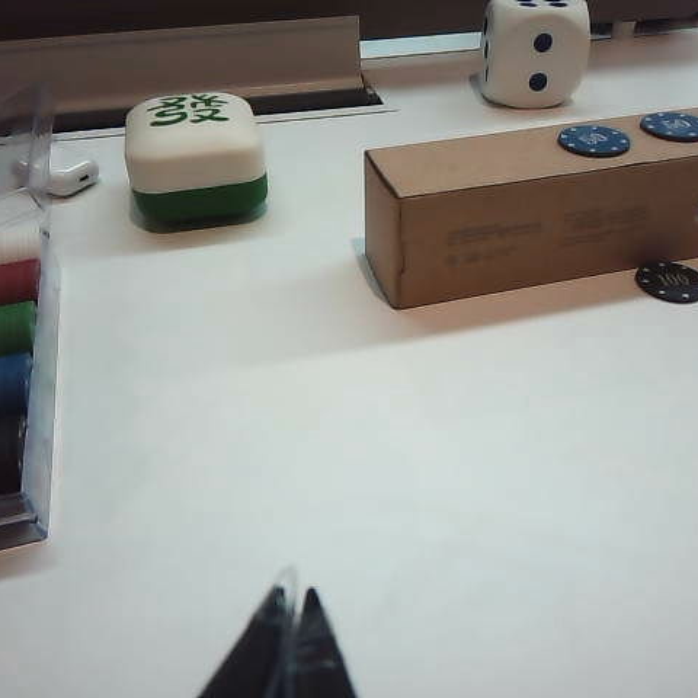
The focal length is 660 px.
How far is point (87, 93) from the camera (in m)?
0.63
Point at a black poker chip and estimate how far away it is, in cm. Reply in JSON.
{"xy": [672, 281], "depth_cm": 37.9}
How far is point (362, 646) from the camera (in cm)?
22.1
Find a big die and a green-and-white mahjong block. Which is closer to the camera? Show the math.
Big die: at (535, 48), depth: about 56.2 cm
Green-and-white mahjong block: at (198, 159), depth: about 40.8 cm
Depths: 40.8 < 56.2
Answer: green-and-white mahjong block
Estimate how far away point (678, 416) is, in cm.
30.0
